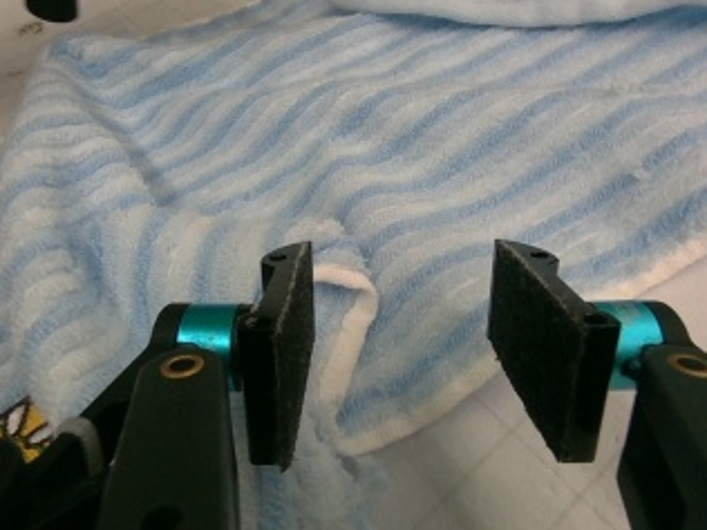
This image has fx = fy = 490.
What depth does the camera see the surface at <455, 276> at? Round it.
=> In camera coordinates, the surface at <455, 276> has a depth of 15 cm.
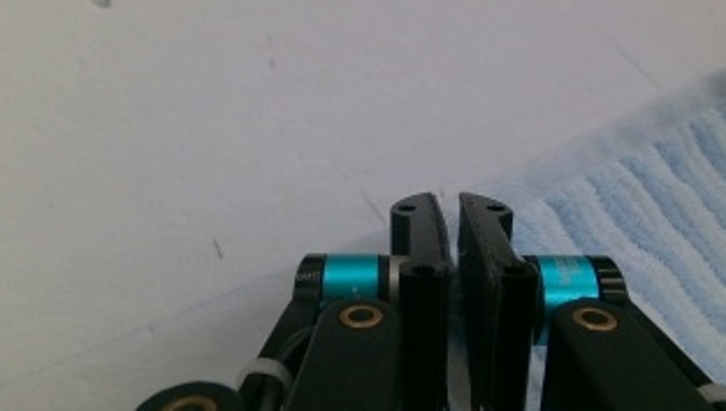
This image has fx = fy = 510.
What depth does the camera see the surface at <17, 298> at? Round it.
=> In camera coordinates, the surface at <17, 298> has a depth of 11 cm.
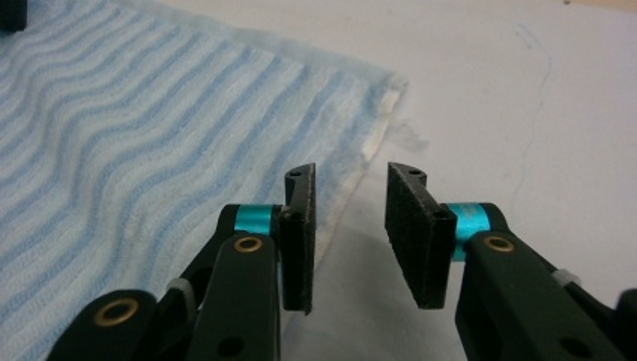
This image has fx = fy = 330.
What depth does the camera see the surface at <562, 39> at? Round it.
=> In camera coordinates, the surface at <562, 39> has a depth of 16 cm.
